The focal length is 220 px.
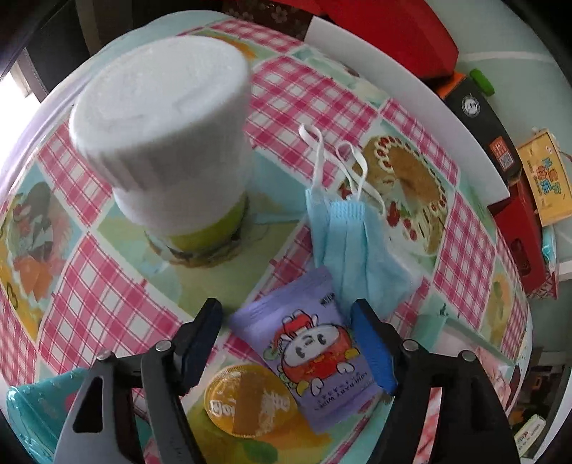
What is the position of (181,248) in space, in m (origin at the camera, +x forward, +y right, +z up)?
(0.099, -0.051, -0.001)

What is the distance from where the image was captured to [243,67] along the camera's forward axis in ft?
0.129

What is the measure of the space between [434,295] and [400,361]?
0.418ft

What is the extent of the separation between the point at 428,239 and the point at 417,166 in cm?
7.5

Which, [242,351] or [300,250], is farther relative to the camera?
[300,250]

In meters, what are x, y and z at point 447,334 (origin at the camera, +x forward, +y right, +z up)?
(0.153, 0.153, -0.084)

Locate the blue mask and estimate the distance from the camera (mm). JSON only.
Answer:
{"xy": [354, 250], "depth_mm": 127}

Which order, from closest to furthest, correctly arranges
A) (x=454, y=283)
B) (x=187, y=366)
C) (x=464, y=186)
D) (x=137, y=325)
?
(x=187, y=366)
(x=137, y=325)
(x=454, y=283)
(x=464, y=186)

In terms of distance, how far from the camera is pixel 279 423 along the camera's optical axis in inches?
3.88

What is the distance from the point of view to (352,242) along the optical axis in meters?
0.127

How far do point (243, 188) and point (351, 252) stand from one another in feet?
0.253

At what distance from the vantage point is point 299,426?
113 millimetres

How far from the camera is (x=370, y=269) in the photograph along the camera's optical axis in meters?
0.127

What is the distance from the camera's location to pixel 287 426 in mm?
113

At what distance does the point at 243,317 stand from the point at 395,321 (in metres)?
0.113

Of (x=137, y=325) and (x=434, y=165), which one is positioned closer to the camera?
(x=137, y=325)

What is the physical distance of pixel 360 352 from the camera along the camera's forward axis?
11.2 centimetres

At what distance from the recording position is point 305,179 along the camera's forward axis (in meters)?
0.151
